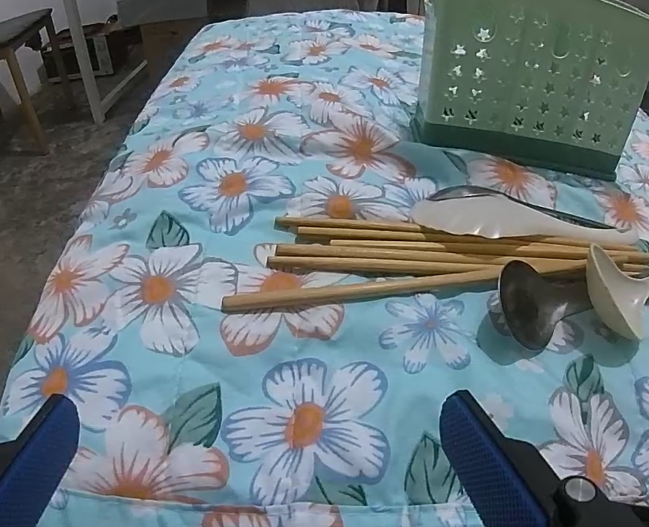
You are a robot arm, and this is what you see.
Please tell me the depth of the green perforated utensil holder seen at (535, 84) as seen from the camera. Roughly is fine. Roughly 11 in.
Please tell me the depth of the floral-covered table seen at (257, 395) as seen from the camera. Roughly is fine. Roughly 7 in.
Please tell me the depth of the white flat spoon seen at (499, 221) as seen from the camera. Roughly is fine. Roughly 9 in.
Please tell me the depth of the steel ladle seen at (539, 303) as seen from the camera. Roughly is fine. Roughly 8 in.
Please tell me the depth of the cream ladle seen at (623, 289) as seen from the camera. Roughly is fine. Roughly 8 in.
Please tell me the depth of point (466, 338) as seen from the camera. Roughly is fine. Roughly 8 in.
